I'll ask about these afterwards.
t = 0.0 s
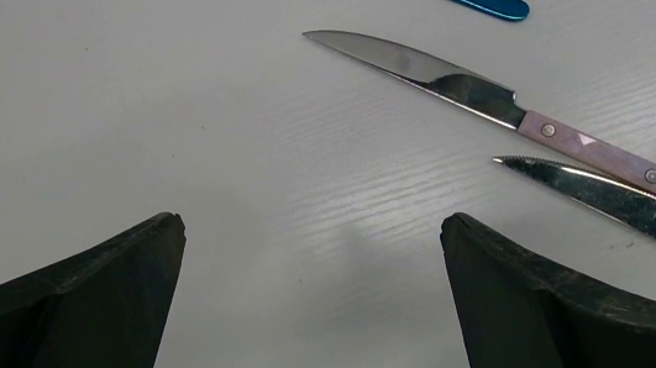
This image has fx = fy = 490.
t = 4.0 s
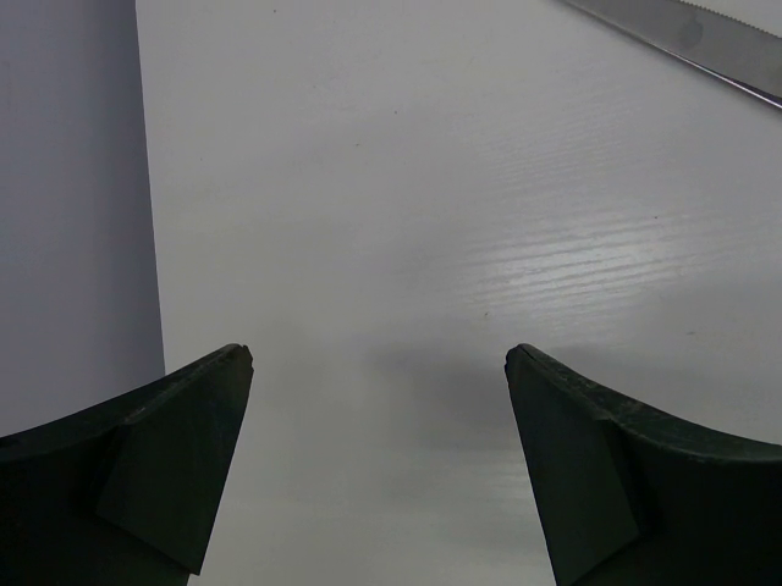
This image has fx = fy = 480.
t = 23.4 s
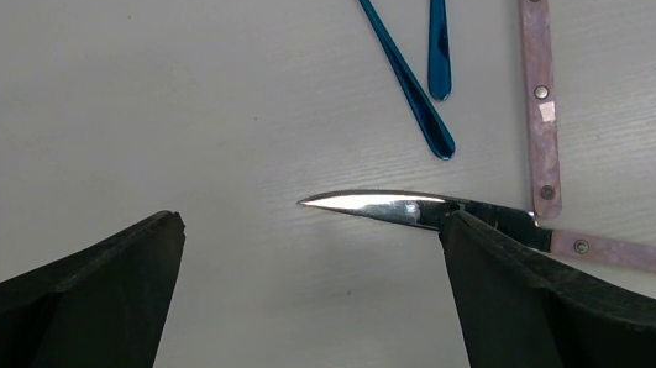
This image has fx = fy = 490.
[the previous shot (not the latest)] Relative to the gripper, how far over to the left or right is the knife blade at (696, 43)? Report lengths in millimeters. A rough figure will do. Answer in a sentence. Compared with the fingertips, the knife blade at (696, 43) sits off to the side by 110 mm right.
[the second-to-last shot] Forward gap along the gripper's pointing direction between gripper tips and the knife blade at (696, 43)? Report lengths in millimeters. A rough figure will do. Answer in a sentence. Projected onto the approach axis, the distance from the fingertips to the knife blade at (696, 43) comes to 89 mm.
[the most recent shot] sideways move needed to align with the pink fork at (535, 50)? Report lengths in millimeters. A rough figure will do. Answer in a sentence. The lateral offset of the pink fork at (535, 50) from the gripper fingertips is 103 mm right.
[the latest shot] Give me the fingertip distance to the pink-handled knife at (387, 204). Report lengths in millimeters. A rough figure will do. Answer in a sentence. The pink-handled knife at (387, 204) lies roughly 94 mm from the fingertips.
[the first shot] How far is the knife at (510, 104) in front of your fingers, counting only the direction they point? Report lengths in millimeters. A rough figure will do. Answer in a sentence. The remaining forward travel before the fingers are even with the knife at (510, 104) is 84 mm.
